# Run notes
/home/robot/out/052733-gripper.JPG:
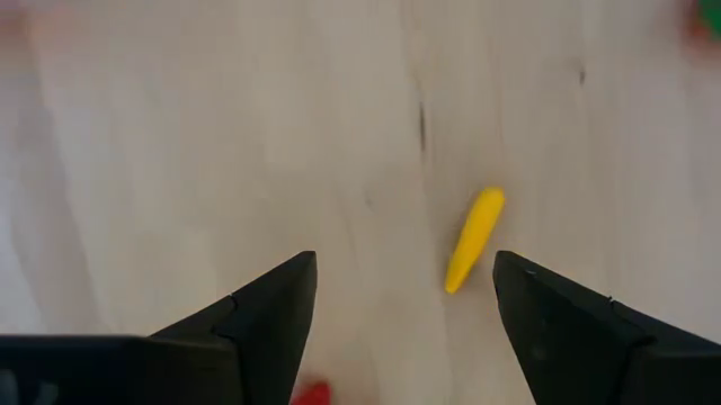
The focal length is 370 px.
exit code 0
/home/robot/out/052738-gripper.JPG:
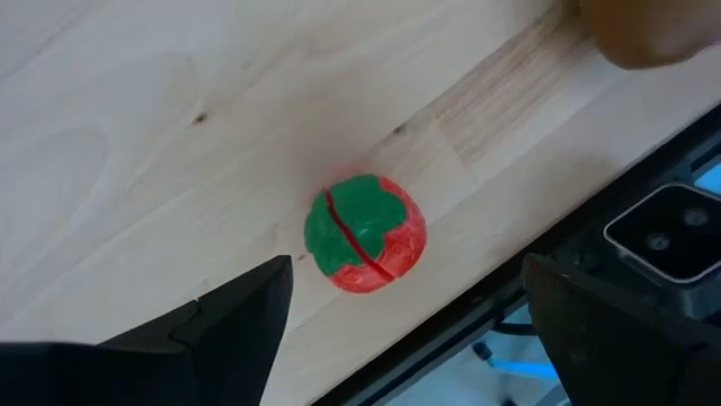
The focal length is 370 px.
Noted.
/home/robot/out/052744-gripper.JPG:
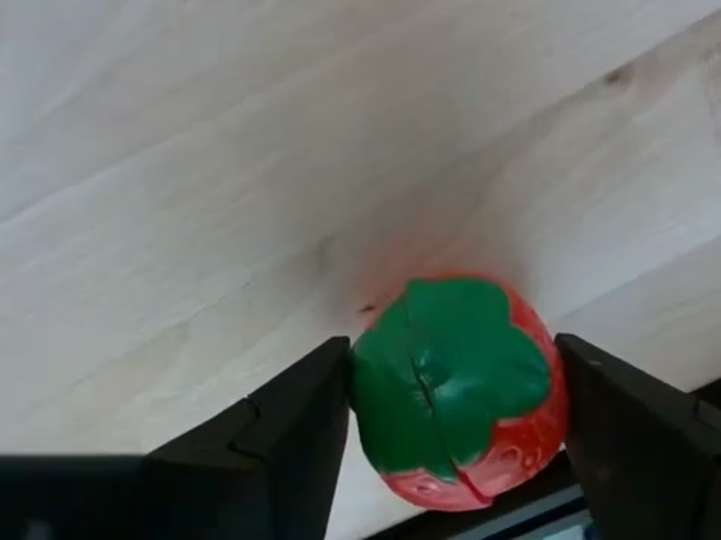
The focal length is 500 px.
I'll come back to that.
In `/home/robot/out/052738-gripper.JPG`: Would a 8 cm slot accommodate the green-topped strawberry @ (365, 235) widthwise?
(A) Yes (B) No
(A) Yes
